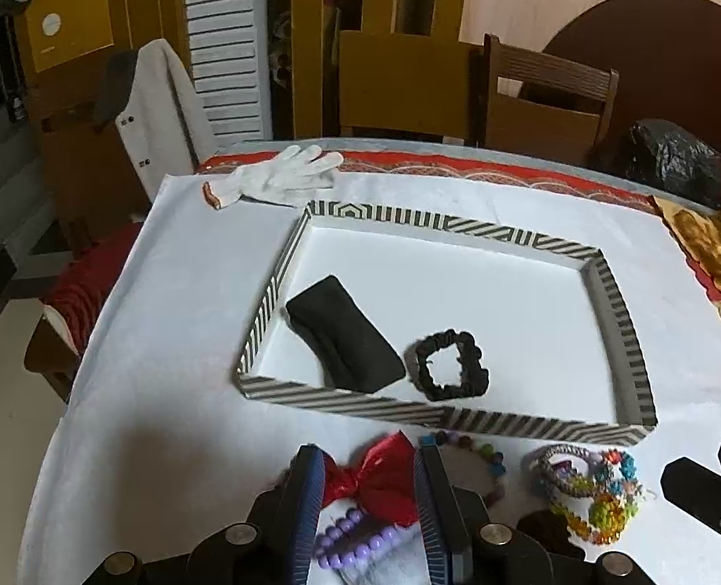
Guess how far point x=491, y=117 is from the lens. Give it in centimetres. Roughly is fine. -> 89
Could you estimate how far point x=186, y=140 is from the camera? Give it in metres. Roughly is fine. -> 0.89
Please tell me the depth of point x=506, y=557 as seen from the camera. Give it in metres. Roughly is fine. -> 0.06
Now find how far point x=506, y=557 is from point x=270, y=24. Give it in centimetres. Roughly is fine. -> 129
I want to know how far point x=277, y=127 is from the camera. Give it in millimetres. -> 1211
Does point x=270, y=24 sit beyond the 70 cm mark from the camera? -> Yep.
